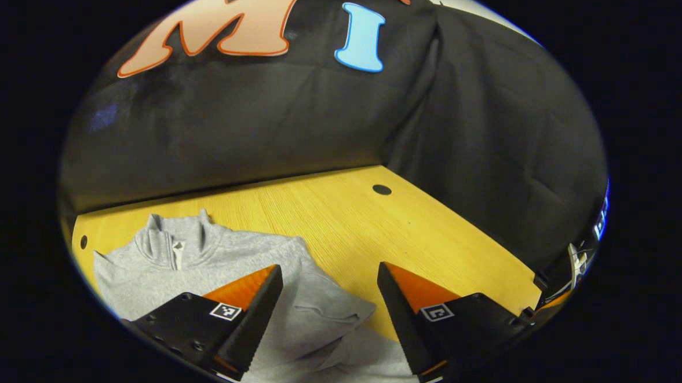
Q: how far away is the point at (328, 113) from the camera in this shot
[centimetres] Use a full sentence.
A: The point at (328, 113) sits 36.5 centimeters from the camera.
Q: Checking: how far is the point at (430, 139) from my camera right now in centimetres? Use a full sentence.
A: The distance between the lens and the point at (430, 139) is 56.6 centimeters.
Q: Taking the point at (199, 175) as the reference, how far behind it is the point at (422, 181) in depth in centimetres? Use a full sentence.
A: Seen from the camera, the point at (422, 181) lies further off than the point at (199, 175) by about 35.8 centimeters.
